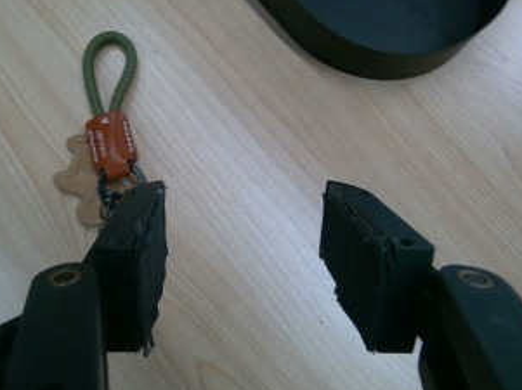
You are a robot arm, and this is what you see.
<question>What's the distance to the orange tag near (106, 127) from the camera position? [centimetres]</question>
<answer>21.8 cm from the camera.</answer>
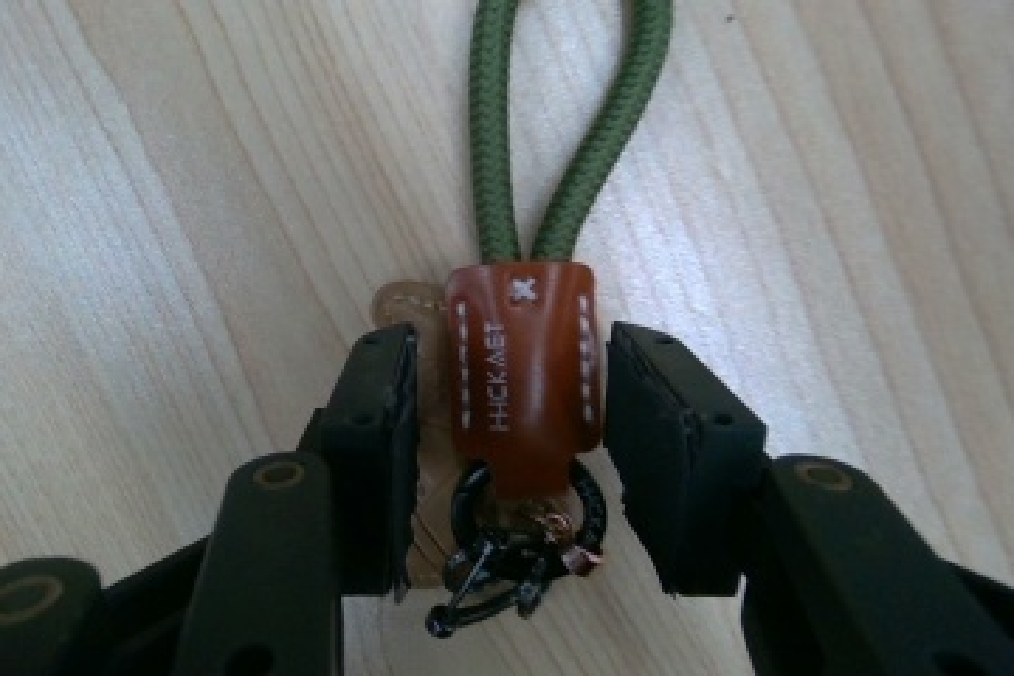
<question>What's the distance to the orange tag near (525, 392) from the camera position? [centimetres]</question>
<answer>8.4 cm from the camera.</answer>
